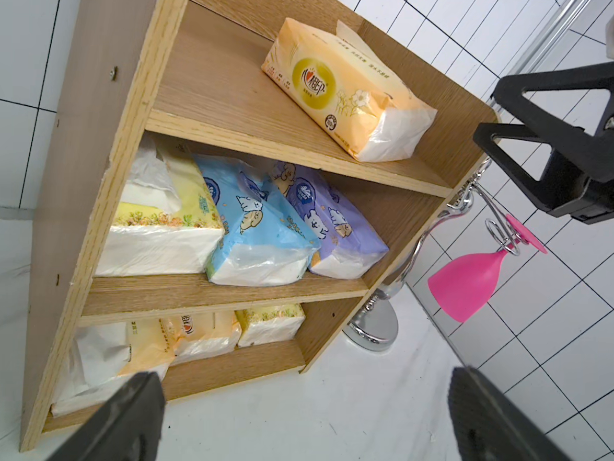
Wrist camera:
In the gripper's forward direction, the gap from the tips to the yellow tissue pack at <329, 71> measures 21.4 cm.
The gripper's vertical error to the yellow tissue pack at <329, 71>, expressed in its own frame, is 3.8 cm up.
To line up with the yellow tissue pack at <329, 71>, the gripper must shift right.
